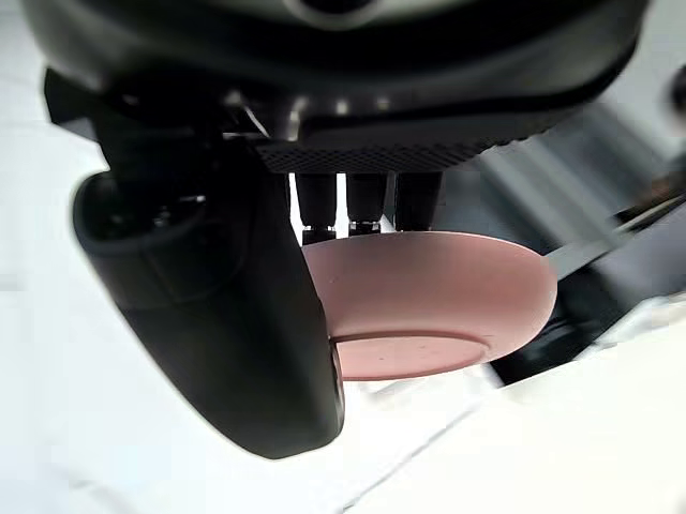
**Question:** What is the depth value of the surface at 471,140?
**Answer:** The camera sees the surface at 471,140 at a depth of 6.0 centimeters.

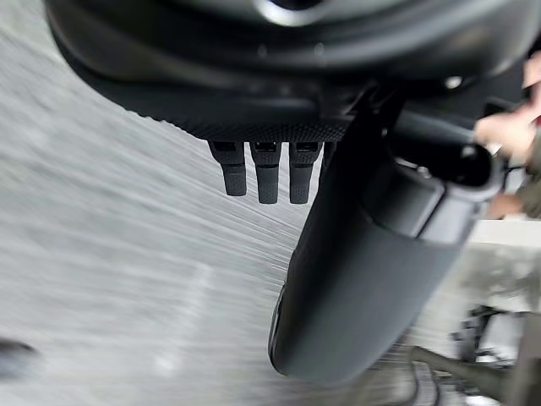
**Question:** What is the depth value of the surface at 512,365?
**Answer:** The camera sees the surface at 512,365 at a depth of 53.2 centimeters.

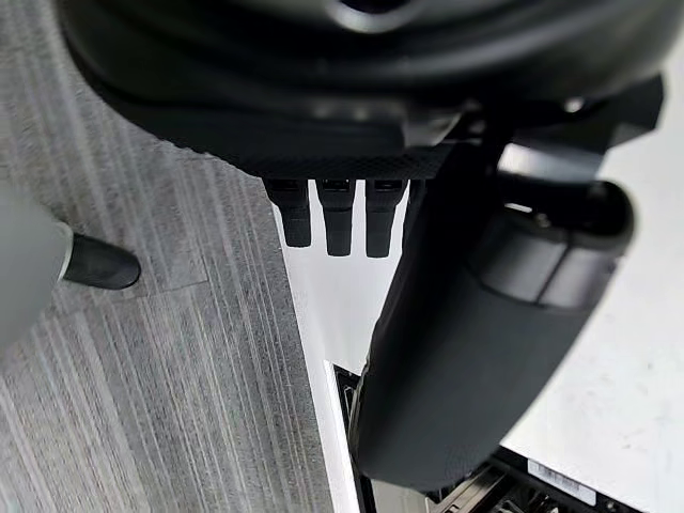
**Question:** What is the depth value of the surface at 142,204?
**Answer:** The camera sees the surface at 142,204 at a depth of 51.5 centimeters.

